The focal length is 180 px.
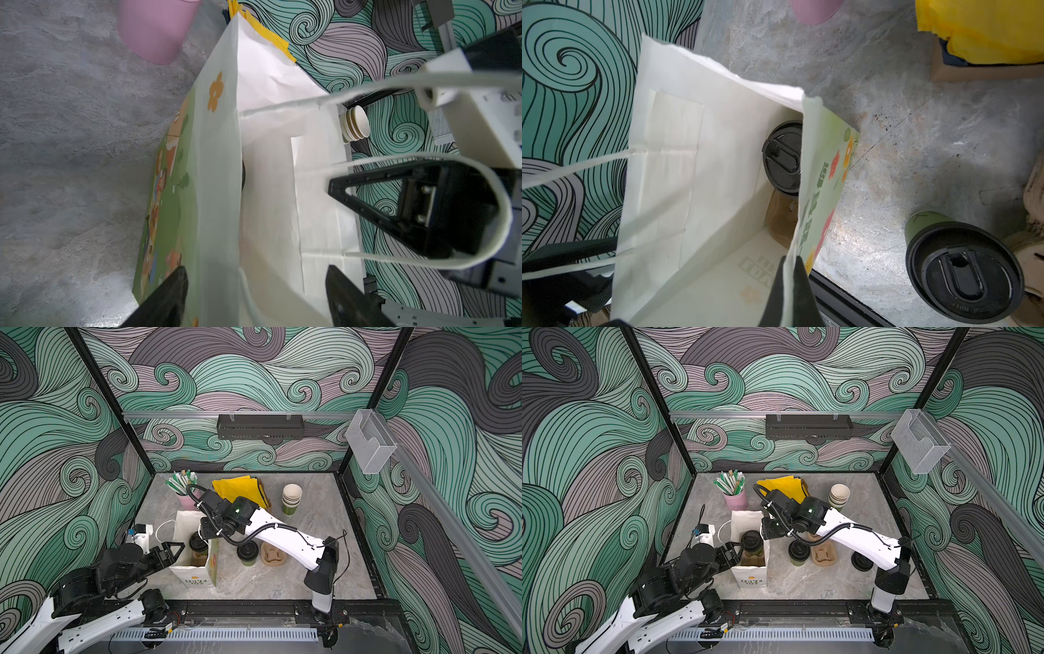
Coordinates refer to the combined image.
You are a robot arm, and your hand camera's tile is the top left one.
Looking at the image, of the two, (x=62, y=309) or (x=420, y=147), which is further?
(x=420, y=147)

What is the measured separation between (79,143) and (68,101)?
0.06m

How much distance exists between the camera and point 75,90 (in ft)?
0.88

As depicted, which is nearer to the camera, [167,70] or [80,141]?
[80,141]

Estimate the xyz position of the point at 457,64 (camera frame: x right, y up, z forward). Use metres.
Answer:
(0.136, 0.065, 0.124)

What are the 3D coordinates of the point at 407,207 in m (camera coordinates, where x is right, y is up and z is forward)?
(0.107, -0.027, 0.131)

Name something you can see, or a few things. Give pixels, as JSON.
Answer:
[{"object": "paper bag", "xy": [268, 169]}]

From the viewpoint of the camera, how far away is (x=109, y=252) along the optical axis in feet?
0.83

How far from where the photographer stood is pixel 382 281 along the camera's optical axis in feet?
2.33

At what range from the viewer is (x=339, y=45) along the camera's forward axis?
2.224 feet

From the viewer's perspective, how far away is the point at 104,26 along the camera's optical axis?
0.31 metres

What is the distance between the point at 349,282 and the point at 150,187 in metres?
0.31

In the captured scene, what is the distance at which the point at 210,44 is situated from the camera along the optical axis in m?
0.45

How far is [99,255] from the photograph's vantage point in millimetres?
248

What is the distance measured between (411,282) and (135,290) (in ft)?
2.78

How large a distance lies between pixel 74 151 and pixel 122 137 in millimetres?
61

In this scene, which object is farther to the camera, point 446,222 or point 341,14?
point 341,14

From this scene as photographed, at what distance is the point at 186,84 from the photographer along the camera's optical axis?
383 millimetres
